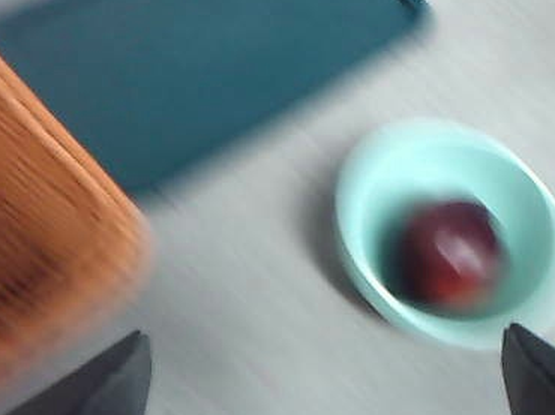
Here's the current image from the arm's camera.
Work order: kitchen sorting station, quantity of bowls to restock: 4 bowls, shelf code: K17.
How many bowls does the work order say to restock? The work order says to restock 4 bowls.
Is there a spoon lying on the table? No, there isn't.
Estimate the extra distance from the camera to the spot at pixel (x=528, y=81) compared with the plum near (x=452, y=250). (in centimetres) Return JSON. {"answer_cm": 14.0}
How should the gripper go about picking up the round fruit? Reach in from above and close gently around its sides so it doesn't bruise.
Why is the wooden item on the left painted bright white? It isn't white; it's an orange-brown colour with a visible grain.
